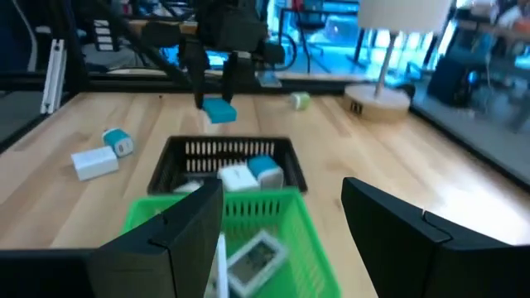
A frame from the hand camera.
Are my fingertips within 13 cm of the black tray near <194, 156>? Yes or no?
No
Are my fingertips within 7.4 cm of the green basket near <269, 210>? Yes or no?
No
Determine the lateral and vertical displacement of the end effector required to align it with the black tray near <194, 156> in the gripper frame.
Left by 10.1 cm, down by 7.8 cm
